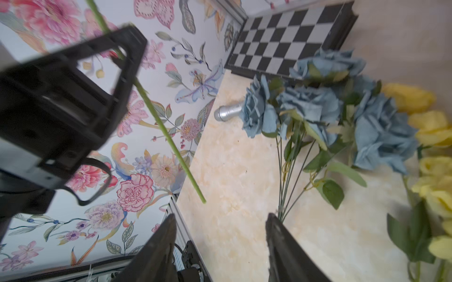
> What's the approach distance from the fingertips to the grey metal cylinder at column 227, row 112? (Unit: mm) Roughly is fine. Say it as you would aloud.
three hundred ninety-two millimetres
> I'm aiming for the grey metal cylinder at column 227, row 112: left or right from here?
right
